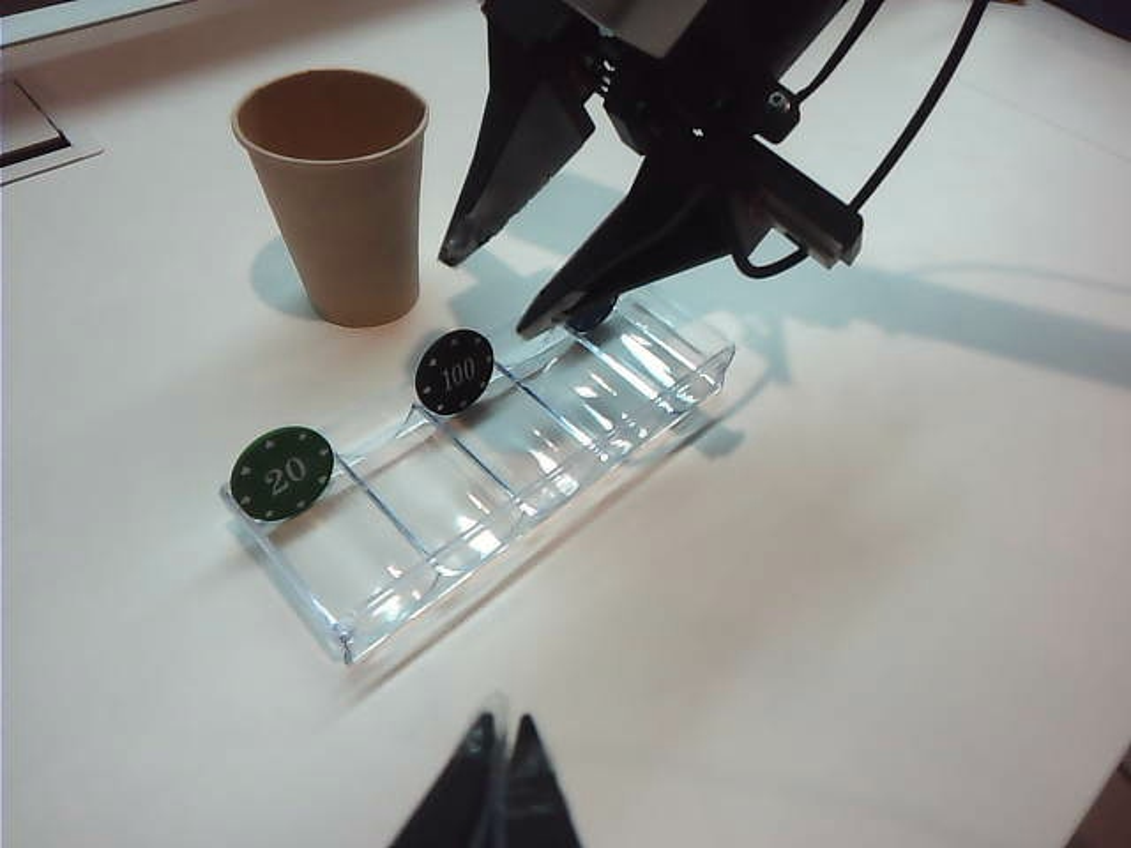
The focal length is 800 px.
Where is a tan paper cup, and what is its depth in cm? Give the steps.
Pixel: (331, 140)
Edges: (280, 224), (421, 160)
Apparent size = √((421 - 280)² + (224 - 160)²) = 155 px
True size ≈ 6.7 cm
Depth = focal length × true size / apparent size = 800 × 6.7 / 155 = 34.6 cm
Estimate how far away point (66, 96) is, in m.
0.49
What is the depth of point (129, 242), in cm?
40.5
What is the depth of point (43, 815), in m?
0.23
